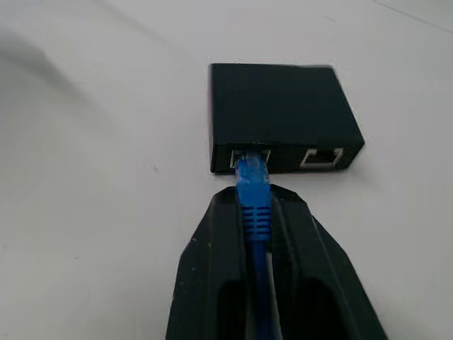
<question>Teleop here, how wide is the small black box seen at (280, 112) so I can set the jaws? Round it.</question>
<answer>Roughly 6cm</answer>
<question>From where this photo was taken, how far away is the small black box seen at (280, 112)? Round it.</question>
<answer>Roughly 11cm</answer>
